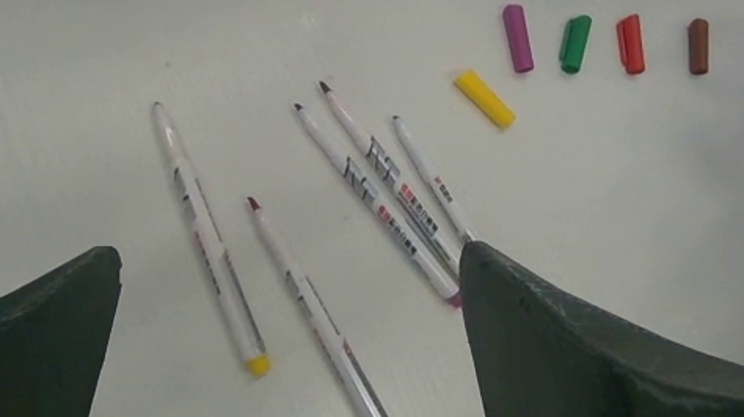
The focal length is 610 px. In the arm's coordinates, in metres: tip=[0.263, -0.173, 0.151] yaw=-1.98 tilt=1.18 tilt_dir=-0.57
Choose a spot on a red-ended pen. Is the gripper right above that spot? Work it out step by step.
Red-ended pen: pixel (317, 322)
Spot straight below the gripper: (187, 299)
Gap right in the picture ≈ 0.059 m
Gap up in the picture ≈ -0.009 m
Picture right, in the arm's axes = (cos(yaw), sin(yaw)) = (cos(-1.98), sin(-1.98)) = (-0.398, -0.917)
Picture up, in the arm's axes = (-sin(yaw), cos(yaw)) = (0.917, -0.398)
Move = gap right * picture right + gap up * picture up = 0.059 * (-0.398, -0.917) + (-0.009) * (0.917, -0.398) = (-0.032, -0.051) m
Goal = tip + move = (0.263, -0.173) + (-0.032, -0.051) = (0.231, -0.224) m
Distance to move = sqrt((-0.032)^2 + (-0.051)^2) = 0.060 m
Lined up (within 0.02 m)? 0.060 >= 0.02, so no
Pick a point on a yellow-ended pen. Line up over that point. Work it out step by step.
Yellow-ended pen: pixel (207, 237)
Spot straight below the gripper: (187, 299)
Gap right in the picture ≈ 0.006 m
Gap up in the picture ≈ 0.027 m
Picture right, in the arm's axes = (cos(yaw), sin(yaw)) = (cos(-1.98), sin(-1.98)) = (-0.398, -0.917)
Picture up, in the arm's axes = (-sin(yaw), cos(yaw)) = (0.917, -0.398)
Move = gap right * picture right + gap up * picture up = 0.006 * (-0.398, -0.917) + 0.027 * (0.917, -0.398) = (0.022, -0.016) m
Goal = tip + move = (0.263, -0.173) + (0.022, -0.016) = (0.285, -0.189) m
Distance to move = sqrt(0.022^2 + (-0.016)^2) = 0.027 m
Already lined up (within 0.02 m)? 0.027 >= 0.02, so no
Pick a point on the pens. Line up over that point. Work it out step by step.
Pens: pixel (286, 261)
Spot straight below the gripper: (187, 299)
Gap right in the picture ≈ 0.044 m
Gap up in the picture ≈ 0.018 m
Picture right, in the arm's axes = (cos(yaw), sin(yaw)) = (cos(-1.98), sin(-1.98)) = (-0.398, -0.917)
Picture up, in the arm's axes = (-sin(yaw), cos(yaw)) = (0.917, -0.398)
Move = gap right * picture right + gap up * picture up = 0.044 * (-0.398, -0.917) + 0.018 * (0.917, -0.398) = (-0.001, -0.048) m
Goal = tip + move = (0.263, -0.173) + (-0.001, -0.048) = (0.262, -0.221) m
Distance to move = sqrt((-0.001)^2 + (-0.048)^2) = 0.048 m
Already lined up (within 0.02 m)? 0.048 >= 0.02, so no
